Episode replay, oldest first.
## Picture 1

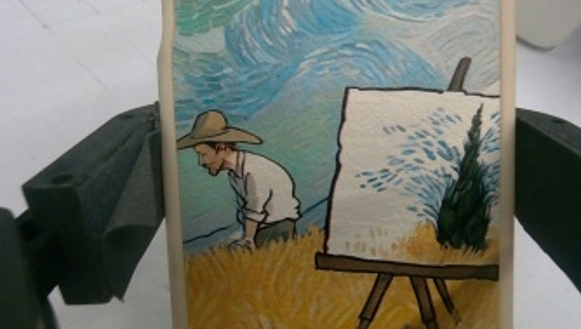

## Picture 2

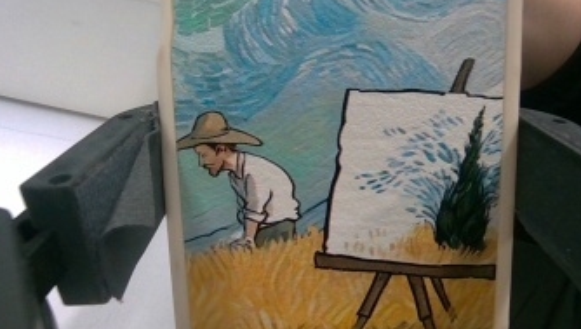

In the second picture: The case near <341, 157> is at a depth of 7.7 cm.
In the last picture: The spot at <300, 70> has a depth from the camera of 7.6 cm.
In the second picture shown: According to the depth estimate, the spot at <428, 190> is 7.7 cm from the camera.
